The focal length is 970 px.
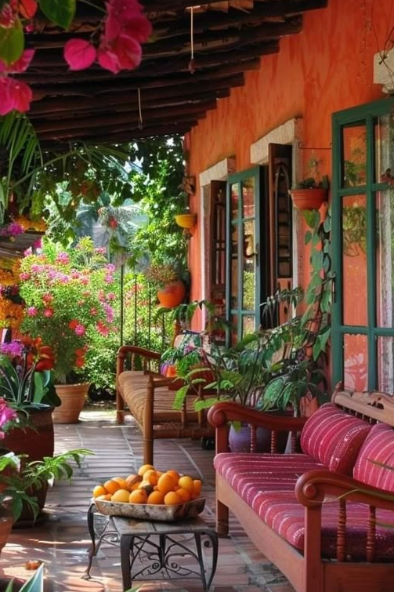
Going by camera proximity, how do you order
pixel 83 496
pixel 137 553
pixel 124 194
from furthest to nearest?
1. pixel 124 194
2. pixel 83 496
3. pixel 137 553

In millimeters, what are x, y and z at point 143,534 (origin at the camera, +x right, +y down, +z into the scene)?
(-217, 969, 3966)

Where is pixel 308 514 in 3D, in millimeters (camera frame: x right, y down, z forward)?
(412, 809, 3600)

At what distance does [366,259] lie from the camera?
17.0 ft

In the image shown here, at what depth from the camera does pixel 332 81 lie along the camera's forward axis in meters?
6.02

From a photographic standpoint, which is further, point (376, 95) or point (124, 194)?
point (124, 194)

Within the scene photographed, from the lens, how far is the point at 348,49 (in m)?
5.74

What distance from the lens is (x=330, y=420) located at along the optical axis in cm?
504

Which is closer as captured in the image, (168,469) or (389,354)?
(389,354)

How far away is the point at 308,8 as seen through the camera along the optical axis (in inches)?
239

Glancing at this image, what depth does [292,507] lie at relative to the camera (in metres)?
4.07

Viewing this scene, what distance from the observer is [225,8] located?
20.1 feet

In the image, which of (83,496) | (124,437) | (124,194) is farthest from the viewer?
(124,194)

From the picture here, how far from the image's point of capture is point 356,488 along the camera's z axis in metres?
3.60

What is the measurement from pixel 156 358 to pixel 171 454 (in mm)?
2069

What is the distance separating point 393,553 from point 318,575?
321mm

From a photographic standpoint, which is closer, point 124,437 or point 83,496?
point 83,496

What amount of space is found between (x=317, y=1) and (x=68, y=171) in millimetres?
3531

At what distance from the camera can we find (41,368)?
228 inches

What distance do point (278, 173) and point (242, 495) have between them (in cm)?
289

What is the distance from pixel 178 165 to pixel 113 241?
4.04 feet

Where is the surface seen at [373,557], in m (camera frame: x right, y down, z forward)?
(0.67, 0.99, 3.67)

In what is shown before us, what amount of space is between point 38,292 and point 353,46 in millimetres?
5375
